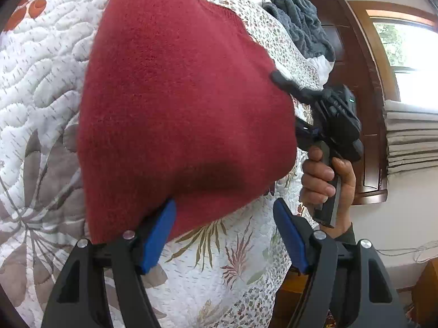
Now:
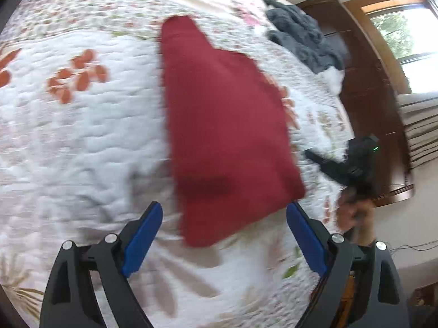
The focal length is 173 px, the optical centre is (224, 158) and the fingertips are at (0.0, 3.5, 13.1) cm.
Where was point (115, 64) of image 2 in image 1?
out of view
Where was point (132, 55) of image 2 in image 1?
out of view
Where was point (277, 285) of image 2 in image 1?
[240, 293]
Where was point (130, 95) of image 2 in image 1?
[59, 31]
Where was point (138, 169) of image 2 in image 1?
[41, 137]
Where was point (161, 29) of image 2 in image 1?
out of view
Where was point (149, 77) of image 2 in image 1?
[95, 10]
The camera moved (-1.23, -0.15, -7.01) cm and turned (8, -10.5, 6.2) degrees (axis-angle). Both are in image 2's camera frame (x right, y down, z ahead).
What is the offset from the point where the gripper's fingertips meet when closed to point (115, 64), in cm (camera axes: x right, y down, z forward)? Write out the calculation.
Same point in image 1: out of view, so can't triangulate
Depth ≈ 13.8 cm
Right of the camera ≈ -11.7 cm
Down from the camera ≈ -10.1 cm
From the fingertips = (right, down, depth) − fingertips = (-11.7, -10.1, 13.8) − (0.0, 3.5, 13.1) = (-11.7, -13.6, 0.7) cm
Would closing now pinch that exact spot? no
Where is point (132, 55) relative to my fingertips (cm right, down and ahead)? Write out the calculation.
Same point in image 1: out of view, so can't triangulate
Depth ≈ 15.3 cm
Right of the camera ≈ -10.6 cm
Down from the camera ≈ -11.9 cm
From the fingertips = (right, down, depth) − fingertips = (-10.6, -11.9, 15.3) − (0.0, 3.5, 13.1) = (-10.6, -15.4, 2.2) cm
Would closing now pinch that exact spot? no
